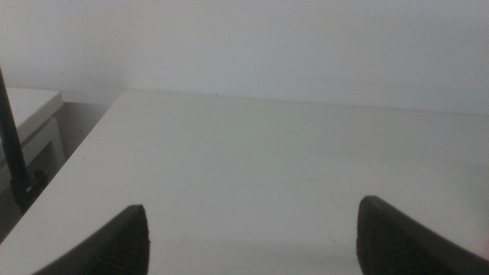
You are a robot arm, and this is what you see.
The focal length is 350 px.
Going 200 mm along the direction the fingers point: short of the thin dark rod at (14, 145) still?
Yes
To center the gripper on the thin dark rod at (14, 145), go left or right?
Left
